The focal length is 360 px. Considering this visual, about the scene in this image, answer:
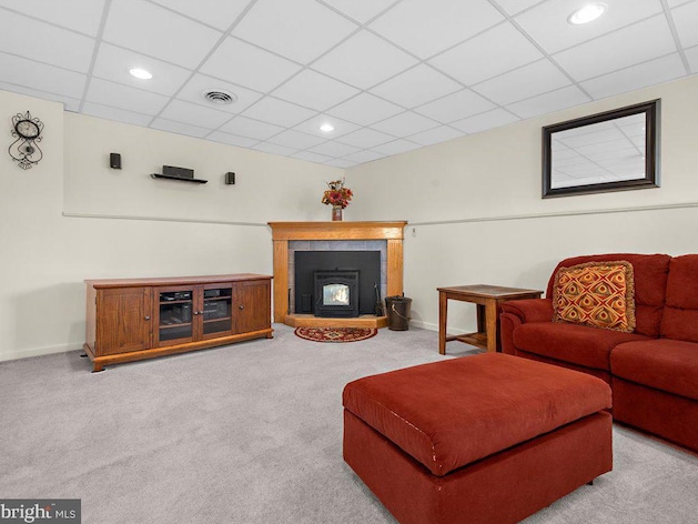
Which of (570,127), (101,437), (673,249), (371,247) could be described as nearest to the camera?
(101,437)

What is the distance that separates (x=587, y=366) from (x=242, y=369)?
262cm

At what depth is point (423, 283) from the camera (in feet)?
16.0

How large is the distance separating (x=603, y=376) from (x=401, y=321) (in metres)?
2.60

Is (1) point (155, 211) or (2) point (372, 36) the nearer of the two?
(2) point (372, 36)

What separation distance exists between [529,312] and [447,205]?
2.08 meters

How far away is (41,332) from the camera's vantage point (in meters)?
3.53

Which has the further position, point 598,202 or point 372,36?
point 598,202

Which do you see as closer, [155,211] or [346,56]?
[346,56]

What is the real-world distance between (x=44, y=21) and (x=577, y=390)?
3590 millimetres

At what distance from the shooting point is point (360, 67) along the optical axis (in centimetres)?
279

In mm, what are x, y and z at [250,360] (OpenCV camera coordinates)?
(-936, 930, 3417)

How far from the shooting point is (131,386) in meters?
2.75

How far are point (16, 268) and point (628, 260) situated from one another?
5.28 metres

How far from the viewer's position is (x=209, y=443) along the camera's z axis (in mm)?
1946

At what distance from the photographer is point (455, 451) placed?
1163mm

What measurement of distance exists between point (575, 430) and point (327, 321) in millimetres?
3535

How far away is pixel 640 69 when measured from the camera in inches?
107

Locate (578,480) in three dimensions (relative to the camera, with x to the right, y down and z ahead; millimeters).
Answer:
(950, 901, 1491)

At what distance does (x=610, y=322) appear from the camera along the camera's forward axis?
256 cm

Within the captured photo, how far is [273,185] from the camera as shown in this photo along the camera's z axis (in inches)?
208

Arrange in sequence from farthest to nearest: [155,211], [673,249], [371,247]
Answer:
[371,247]
[155,211]
[673,249]

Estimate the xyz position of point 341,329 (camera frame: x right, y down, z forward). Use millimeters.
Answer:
(-101, 874, 4698)
